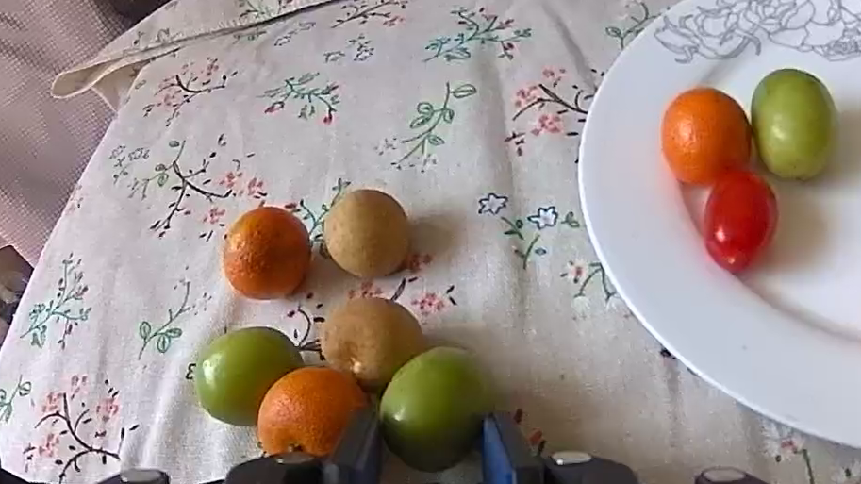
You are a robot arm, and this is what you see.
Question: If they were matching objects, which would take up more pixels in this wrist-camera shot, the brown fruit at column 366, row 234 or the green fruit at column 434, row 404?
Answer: the green fruit

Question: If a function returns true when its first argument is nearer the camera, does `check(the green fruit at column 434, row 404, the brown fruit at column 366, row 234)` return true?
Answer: yes

